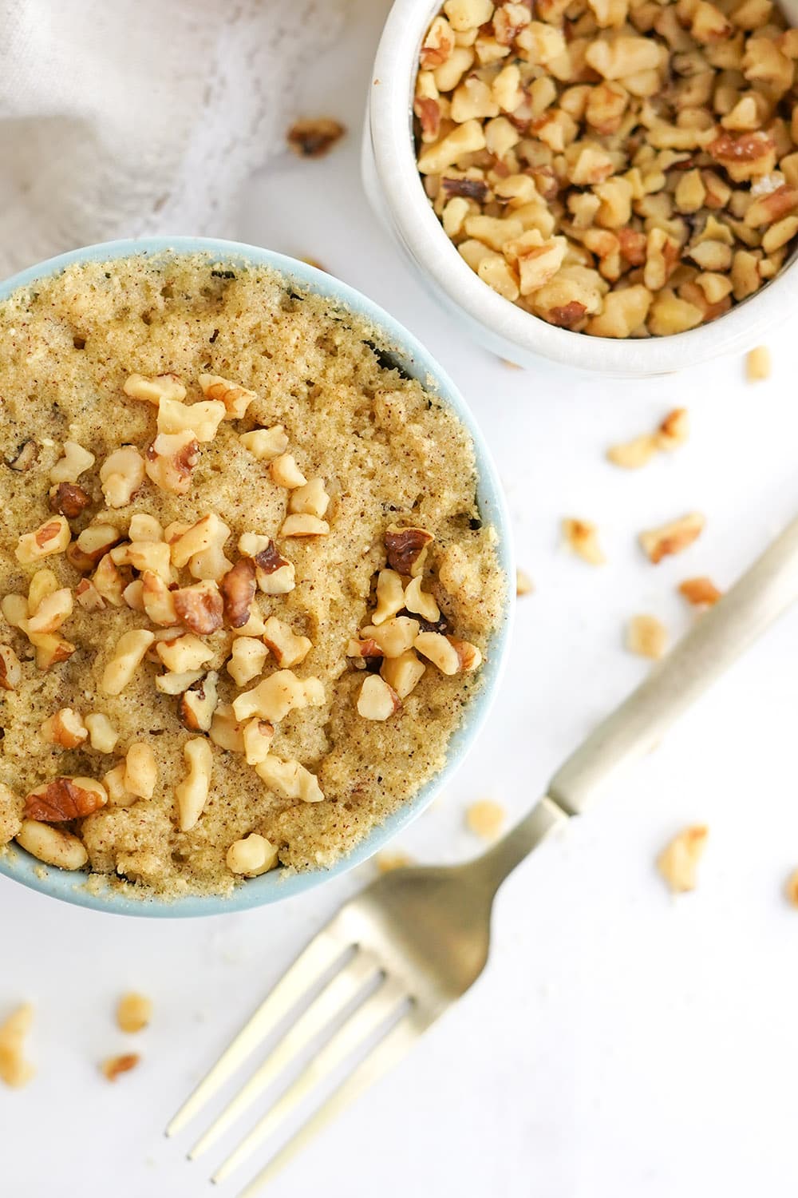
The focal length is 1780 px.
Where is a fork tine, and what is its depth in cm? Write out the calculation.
Location: (262, 1022)
Edges: (169, 1135), (334, 936)
Apparent size = sqrt((334 - 169)**2 + (1135 - 936)**2) = 259 px
Real size ~ 4.6 cm
Depth = focal length * real size / apparent size = 1780 * 4.6 / 259 = 31.6 cm
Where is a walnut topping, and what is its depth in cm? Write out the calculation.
Location: (194, 783)
Edges: (186, 831), (201, 737)
Apparent size = sqrt((201 - 186)**2 + (831 - 737)**2) = 95 px
Real size ~ 1.4 cm
Depth = focal length * real size / apparent size = 1780 * 1.4 / 95 = 26.2 cm
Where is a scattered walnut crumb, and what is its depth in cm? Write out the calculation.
Location: (652, 441)
Edges: (613, 464), (688, 421)
Apparent size = sqrt((688 - 613)**2 + (464 - 421)**2) = 86 px
Real size ~ 1.6 cm
Depth = focal length * real size / apparent size = 1780 * 1.6 / 86 = 33.1 cm
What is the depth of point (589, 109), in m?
0.309
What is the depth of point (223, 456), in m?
0.264
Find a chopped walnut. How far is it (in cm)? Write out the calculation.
Location: (65, 799)
Edges: (25, 807), (105, 792)
Apparent size = sqrt((105 - 25)**2 + (807 - 792)**2) = 81 px
Real size ~ 1.2 cm
Depth = focal length * real size / apparent size = 1780 * 1.2 / 81 = 26.4 cm
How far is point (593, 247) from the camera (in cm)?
30.6
